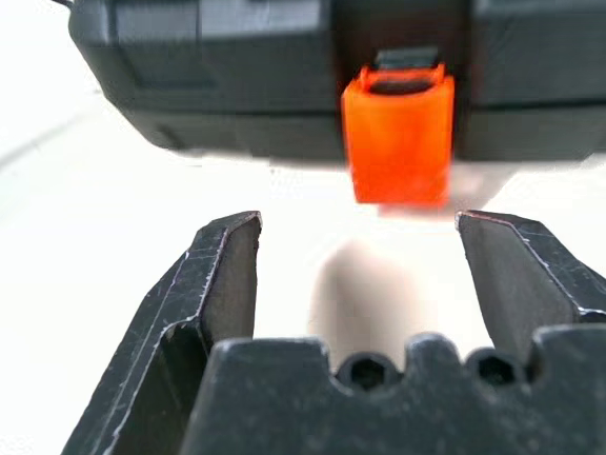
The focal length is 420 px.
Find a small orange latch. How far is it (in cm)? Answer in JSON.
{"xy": [396, 111], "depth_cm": 9.7}
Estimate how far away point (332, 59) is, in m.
0.109
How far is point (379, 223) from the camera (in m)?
0.132
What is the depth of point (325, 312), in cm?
11.6
